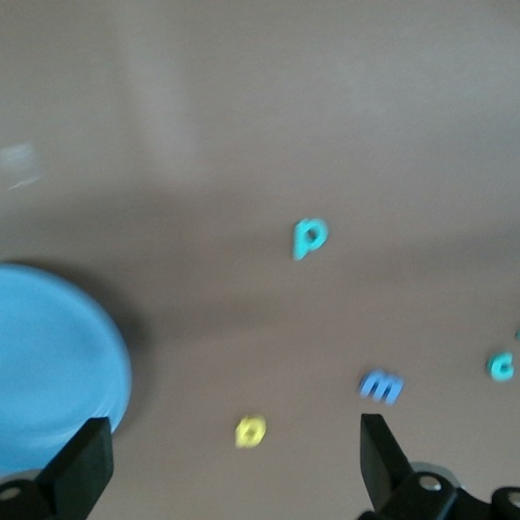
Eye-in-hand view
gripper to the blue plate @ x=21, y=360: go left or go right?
left
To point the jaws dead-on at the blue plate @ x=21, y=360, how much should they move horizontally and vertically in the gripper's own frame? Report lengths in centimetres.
left 20.8, down 4.1
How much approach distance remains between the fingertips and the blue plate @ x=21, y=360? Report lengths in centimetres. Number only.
20.5
